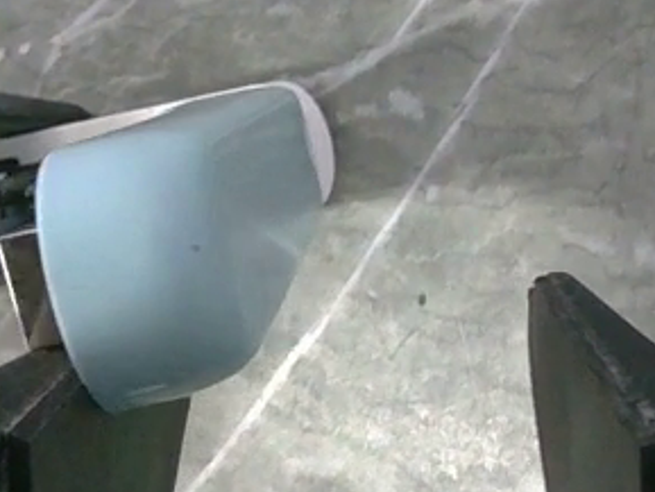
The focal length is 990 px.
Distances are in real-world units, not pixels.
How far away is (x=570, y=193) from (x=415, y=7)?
5.0 cm

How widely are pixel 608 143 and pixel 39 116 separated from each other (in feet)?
0.444

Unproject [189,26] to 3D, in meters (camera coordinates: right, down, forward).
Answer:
(-0.032, -0.052, 0.232)

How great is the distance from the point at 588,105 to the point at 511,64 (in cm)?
1.8

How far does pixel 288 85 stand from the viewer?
21.3 cm

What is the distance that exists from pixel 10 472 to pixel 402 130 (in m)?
0.130

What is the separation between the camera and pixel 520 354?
7.36 inches

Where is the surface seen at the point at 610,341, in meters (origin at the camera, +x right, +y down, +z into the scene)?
(0.031, 0.010, 0.107)

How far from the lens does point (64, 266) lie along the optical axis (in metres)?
0.108

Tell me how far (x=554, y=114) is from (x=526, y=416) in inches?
2.25

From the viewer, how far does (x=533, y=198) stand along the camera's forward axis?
18.3cm

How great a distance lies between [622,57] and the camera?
0.560 ft

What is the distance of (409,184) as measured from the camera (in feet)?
0.652

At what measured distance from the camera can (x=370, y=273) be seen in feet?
0.675

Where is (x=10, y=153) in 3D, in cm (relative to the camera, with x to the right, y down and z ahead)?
(-8.5, -2.6, 27.1)

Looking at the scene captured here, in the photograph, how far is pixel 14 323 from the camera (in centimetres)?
27.7

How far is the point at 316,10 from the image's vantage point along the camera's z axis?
0.210 metres

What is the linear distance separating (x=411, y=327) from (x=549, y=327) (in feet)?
0.240
